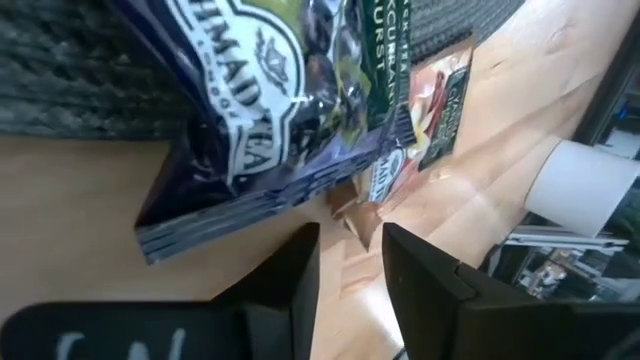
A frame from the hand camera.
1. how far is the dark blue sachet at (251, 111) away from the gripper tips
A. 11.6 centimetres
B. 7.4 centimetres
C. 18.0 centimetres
B.
